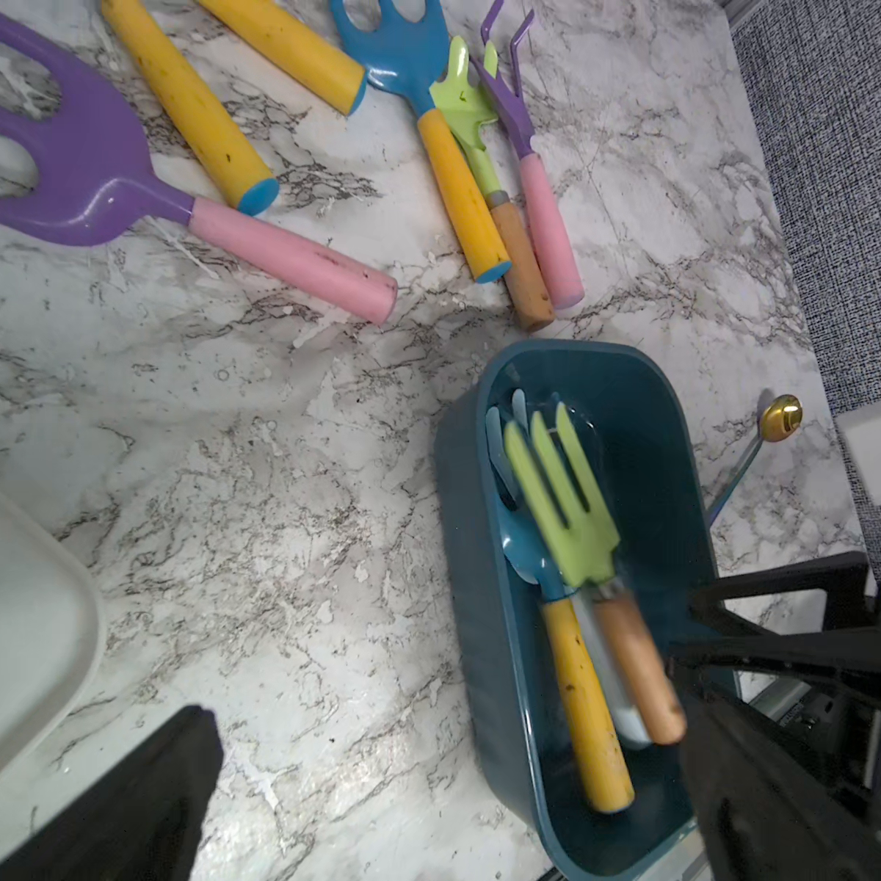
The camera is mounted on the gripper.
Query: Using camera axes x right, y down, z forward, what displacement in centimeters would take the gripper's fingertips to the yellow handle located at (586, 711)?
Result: (7.4, 7.7, 16.0)
